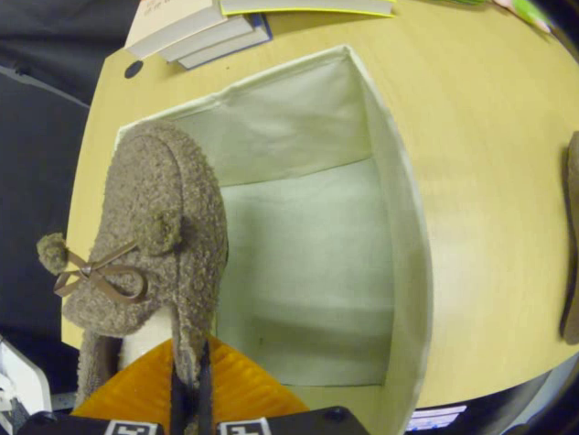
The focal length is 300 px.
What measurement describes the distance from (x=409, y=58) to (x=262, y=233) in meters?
0.33

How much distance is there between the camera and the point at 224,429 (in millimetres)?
60

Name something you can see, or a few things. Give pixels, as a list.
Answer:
- open storage box (397, 254)
- fuzzy brown shoe (155, 236)

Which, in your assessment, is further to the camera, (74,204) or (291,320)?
(74,204)

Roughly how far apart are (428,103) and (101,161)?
555 mm

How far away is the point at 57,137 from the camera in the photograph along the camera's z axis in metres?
0.80

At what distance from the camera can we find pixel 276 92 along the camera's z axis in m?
0.18

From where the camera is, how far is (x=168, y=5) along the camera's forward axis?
0.33m

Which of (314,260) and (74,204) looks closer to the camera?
(314,260)

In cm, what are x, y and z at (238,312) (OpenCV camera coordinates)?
(-5.3, 12.2, 31.9)

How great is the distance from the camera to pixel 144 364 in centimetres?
9.7

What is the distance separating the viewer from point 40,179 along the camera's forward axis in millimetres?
760

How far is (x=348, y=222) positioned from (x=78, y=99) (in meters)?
1.07

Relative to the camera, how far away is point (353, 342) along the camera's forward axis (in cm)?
27.2

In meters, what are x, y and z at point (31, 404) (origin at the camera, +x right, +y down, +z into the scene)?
(-0.640, 0.611, 0.428)

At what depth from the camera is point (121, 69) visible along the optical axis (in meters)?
0.55

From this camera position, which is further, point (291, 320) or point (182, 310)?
point (291, 320)

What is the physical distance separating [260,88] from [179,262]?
0.443 feet
